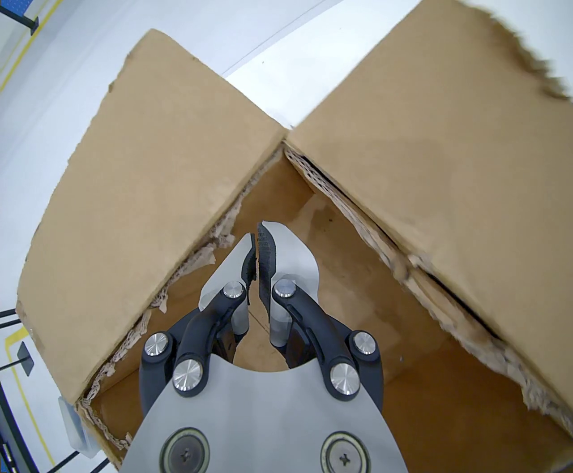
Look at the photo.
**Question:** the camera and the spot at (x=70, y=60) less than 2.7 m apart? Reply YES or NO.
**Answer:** YES

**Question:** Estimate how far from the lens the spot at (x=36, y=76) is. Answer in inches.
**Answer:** Roughly 63.2 in.

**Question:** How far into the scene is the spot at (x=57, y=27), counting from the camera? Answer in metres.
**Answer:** That's 1.482 m.

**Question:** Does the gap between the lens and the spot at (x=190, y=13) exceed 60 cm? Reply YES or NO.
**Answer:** YES

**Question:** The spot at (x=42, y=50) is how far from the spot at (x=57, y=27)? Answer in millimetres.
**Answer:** Approximately 237 mm.

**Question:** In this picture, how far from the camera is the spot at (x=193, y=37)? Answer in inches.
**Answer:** Around 42.5 in.

